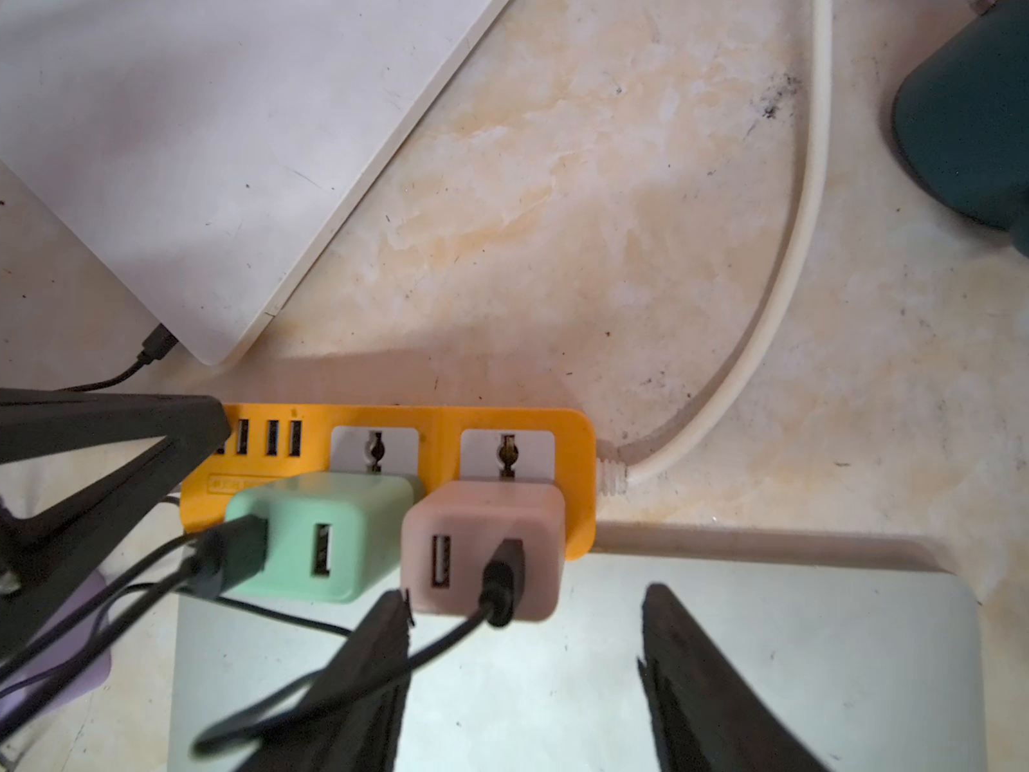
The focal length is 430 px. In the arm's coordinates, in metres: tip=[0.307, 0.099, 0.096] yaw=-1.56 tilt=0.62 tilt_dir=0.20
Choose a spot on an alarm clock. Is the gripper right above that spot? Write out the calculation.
Alarm clock: pixel (1015, 108)
Going straight down, the gripper lands at: (526, 612)
Gap right in the image: about 0.147 m
Gap up in the image: about 0.134 m
Image right, in the arm's axes = (cos(yaw), sin(yaw)) = (cos(-1.56), sin(-1.56)) = (0.011, -1.000)
Image up, in the arm's axes = (-sin(yaw), cos(yaw)) = (1.000, 0.011)
Move = gap right * image right + gap up * image up = 0.147 * (0.011, -1.000) + 0.134 * (1.000, 0.011) = (0.136, -0.146) m
Goal = tip + move = (0.307, 0.099) + (0.136, -0.146) = (0.443, -0.047) m
Distance to move = sqrt(0.136^2 + (-0.146)^2) = 0.200 m
Lined up (within 0.02 m)? 0.200 >= 0.02, so no
